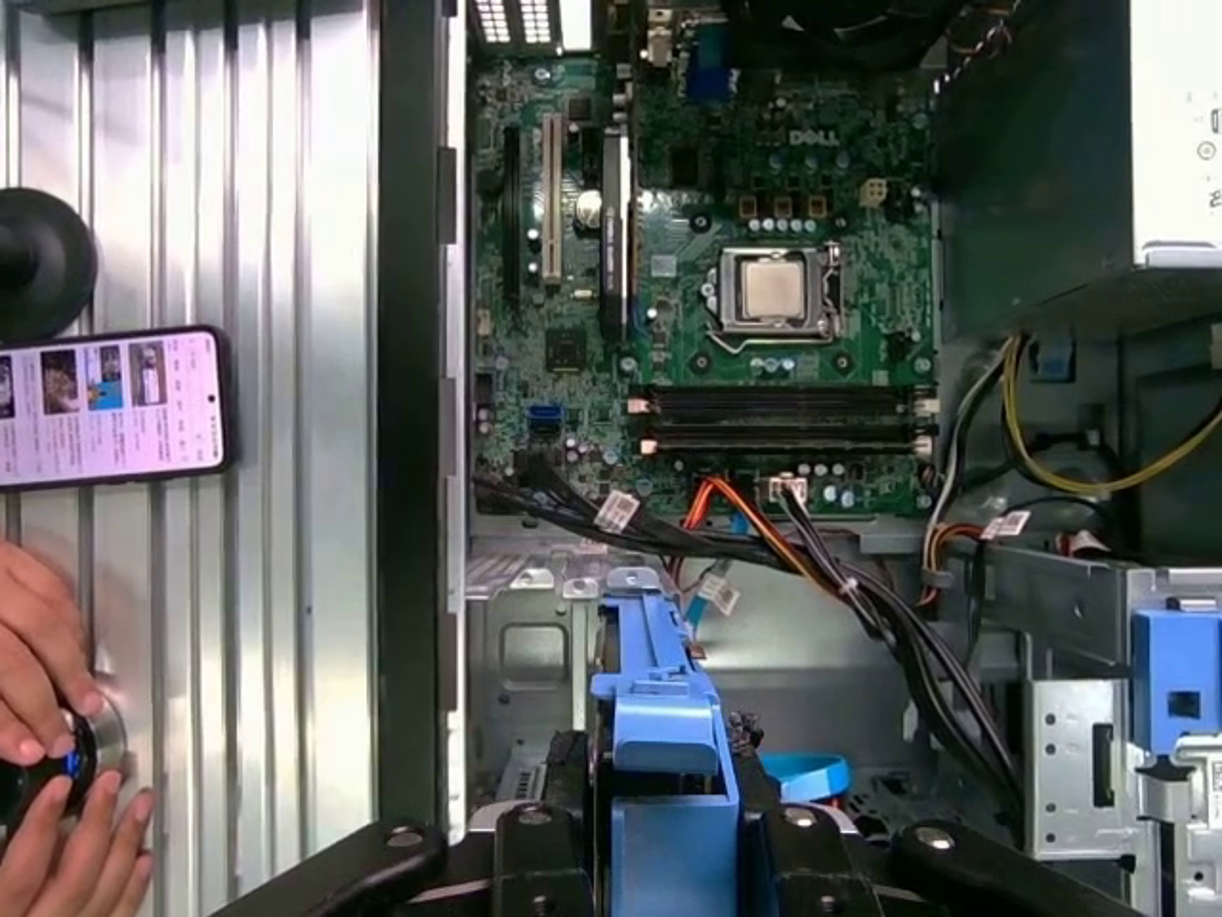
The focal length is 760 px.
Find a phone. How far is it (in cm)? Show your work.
Location: (107, 409)
Edges: (108, 334), (118, 483)
Apparent size = √((118 - 108)² + (483 - 334)²) = 149 px
Actual size ≈ 7.9 cm
Depth = focal length · actual size / apparent size = 760 · 7.9 / 149 = 40.3 cm
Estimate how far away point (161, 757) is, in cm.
41.0
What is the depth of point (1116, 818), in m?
0.254
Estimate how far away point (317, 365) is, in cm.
41.3
